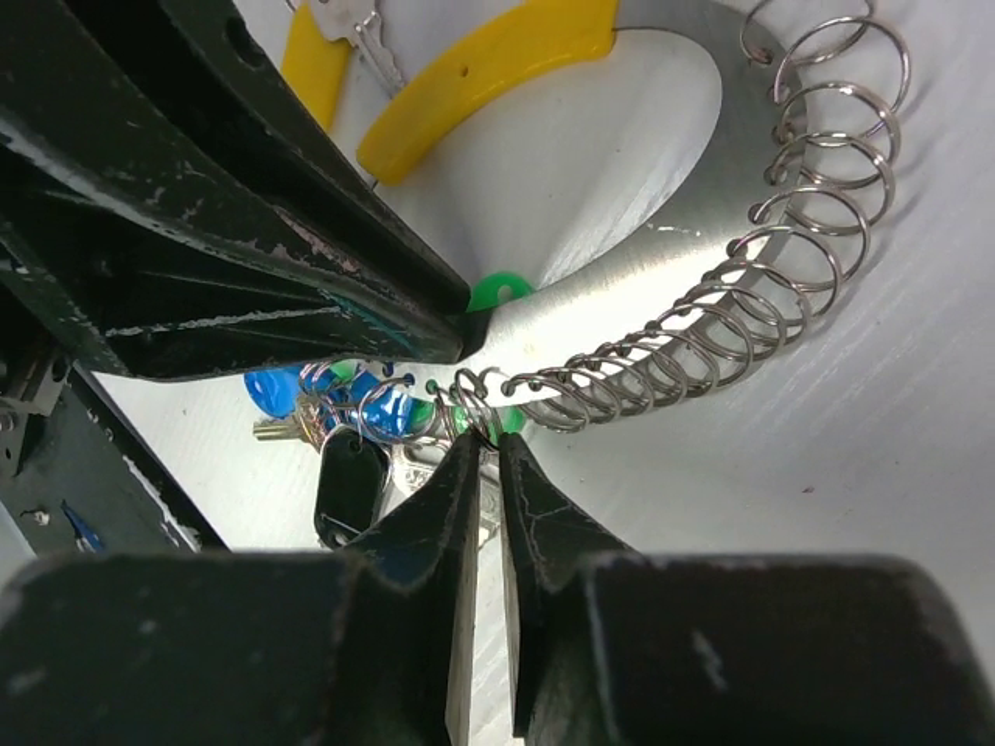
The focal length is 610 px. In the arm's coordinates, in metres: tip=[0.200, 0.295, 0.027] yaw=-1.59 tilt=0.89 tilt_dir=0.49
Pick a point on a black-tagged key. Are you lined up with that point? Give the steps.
Black-tagged key: at (353, 474)
Spot straight below the gripper: (527, 428)
Gap right in the picture ≈ -0.057 m
Gap up in the picture ≈ -0.020 m
Picture right, in the arm's axes = (cos(yaw), sin(yaw)) = (cos(-1.59), sin(-1.59)) = (-0.019, -1.000)
Picture up, in the arm's axes = (-sin(yaw), cos(yaw)) = (1.000, -0.019)
Move = gap right × picture right + gap up × picture up = -0.057 × (-0.019, -1.000) + (-0.020) × (1.000, -0.019) = (-0.019, 0.057) m
Target = tip + move = (0.200, 0.295) + (-0.019, 0.057) = (0.181, 0.352) m
Length of the move = √((-0.019)² + 0.057²) = 0.060 m
Lined up (within 0.02 m)? 0.060 ≥ 0.02, so no
